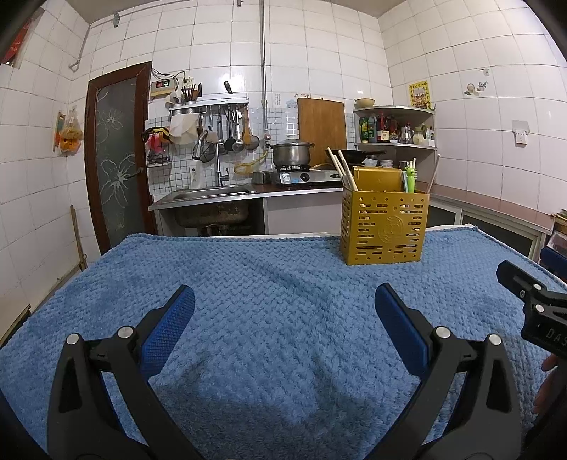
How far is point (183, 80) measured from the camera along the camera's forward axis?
1274 millimetres

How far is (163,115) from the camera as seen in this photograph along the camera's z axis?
133.6 centimetres

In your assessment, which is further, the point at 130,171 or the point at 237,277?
the point at 130,171

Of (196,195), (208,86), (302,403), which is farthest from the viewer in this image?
(208,86)

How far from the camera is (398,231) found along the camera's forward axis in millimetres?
343

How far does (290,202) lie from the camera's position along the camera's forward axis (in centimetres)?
122.5

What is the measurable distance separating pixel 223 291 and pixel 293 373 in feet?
0.558

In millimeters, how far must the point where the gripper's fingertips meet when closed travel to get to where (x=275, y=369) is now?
109

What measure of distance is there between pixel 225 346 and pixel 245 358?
0.094ft

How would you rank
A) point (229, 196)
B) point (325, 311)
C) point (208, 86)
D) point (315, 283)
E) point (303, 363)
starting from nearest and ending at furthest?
point (303, 363) < point (325, 311) < point (315, 283) < point (229, 196) < point (208, 86)

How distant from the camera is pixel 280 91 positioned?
1.527 meters

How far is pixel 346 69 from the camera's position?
160.1 cm

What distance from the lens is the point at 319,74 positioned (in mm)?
1559

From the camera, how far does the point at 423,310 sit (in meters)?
0.229

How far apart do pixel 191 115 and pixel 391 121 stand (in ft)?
5.398

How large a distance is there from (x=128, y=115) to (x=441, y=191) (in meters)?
2.353

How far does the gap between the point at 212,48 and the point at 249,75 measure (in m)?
0.420

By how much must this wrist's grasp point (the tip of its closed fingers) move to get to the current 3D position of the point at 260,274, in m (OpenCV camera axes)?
(-0.036, 0.045, 0.217)

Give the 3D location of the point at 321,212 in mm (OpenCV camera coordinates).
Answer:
(230, -80, 1307)

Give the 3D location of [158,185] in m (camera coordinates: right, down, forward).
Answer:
(-0.971, -0.309, 1.486)

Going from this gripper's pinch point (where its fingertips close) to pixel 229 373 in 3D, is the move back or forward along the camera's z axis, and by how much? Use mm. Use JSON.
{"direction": "forward", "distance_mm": 36}

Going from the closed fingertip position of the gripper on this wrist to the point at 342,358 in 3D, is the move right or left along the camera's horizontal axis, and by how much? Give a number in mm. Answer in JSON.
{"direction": "right", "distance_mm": 58}

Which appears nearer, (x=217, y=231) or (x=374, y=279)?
(x=374, y=279)

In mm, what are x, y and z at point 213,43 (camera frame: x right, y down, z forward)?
(-566, -1491, 1256)

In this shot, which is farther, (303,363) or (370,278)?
(370,278)

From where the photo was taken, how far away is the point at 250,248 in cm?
44.8

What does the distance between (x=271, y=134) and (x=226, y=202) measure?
765 mm
